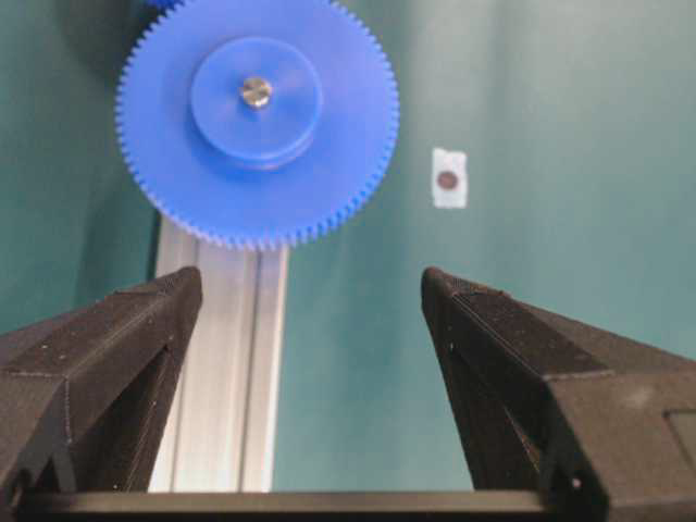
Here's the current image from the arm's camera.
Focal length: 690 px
[request] Before I pick it up, is the shaft at (256, 90) wider than 3 centimetres?
[reply] No.
